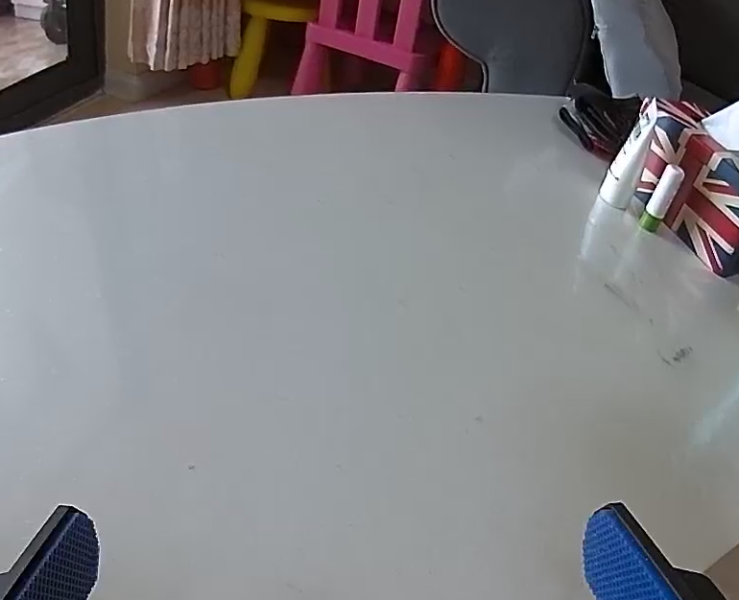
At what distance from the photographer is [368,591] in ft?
0.80

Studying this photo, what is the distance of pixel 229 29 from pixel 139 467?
4.516 feet

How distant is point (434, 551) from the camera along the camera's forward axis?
0.26 meters

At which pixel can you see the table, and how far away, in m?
[238,326], 0.345 m

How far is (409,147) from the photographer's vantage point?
0.54 metres

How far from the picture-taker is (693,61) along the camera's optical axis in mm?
1049

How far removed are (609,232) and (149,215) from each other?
389 mm

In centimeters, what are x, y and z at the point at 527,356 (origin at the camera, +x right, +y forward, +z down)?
(10.2, 37.0, 3.5)

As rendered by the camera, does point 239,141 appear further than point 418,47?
No

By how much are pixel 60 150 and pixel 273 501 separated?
1.226 feet

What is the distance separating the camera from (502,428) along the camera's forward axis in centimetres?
32.4

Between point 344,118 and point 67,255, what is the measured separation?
1.010 ft

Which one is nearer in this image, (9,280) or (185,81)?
(9,280)

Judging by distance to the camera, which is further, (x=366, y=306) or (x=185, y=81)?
(x=185, y=81)

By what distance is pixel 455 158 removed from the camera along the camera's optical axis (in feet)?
1.78

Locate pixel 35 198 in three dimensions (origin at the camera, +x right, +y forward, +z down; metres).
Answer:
(-0.258, 0.405, -0.084)

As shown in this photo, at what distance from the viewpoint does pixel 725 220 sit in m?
0.47

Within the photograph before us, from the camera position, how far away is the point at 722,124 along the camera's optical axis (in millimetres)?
502
